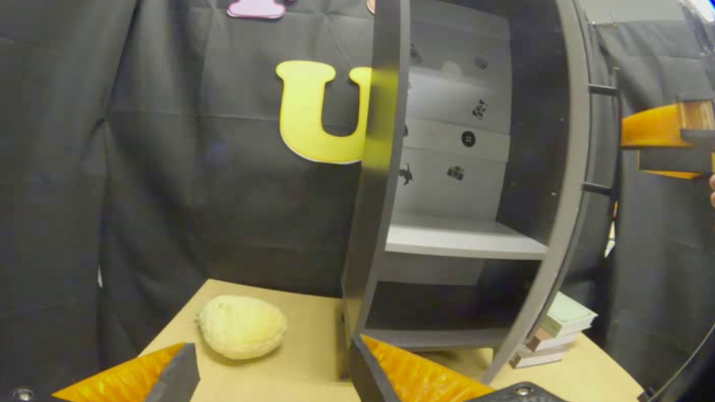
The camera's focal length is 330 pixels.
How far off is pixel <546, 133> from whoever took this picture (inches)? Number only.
24.8
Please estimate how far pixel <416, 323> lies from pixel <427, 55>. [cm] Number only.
71.2
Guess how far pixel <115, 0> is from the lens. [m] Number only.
0.613
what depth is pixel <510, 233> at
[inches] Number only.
27.5
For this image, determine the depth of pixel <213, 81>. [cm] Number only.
82.2
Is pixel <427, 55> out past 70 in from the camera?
No.
